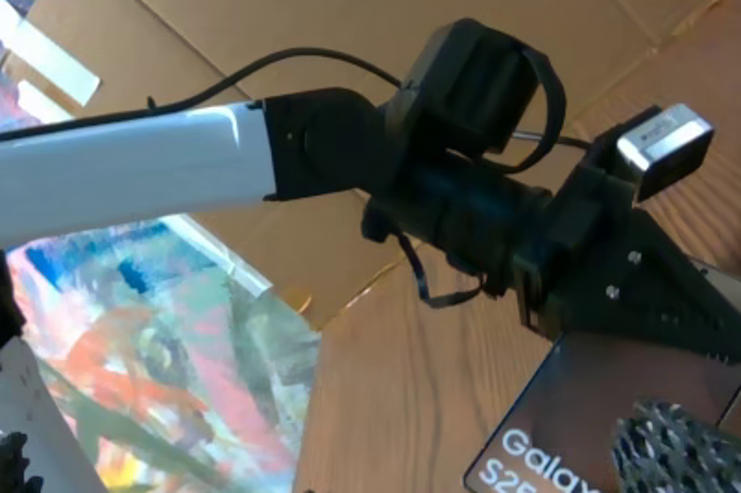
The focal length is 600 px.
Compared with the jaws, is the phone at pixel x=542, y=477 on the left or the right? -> To center on the phone at pixel x=542, y=477, the arm must translate right.
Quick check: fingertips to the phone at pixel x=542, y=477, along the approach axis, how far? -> In the pointing direction, the distance still to close between the jaws and the phone at pixel x=542, y=477 is 0.143 m.
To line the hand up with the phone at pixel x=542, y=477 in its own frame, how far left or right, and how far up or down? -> To line the gripper up with the phone at pixel x=542, y=477 in its own frame, it should move 0.115 m to the right and 0.148 m down.
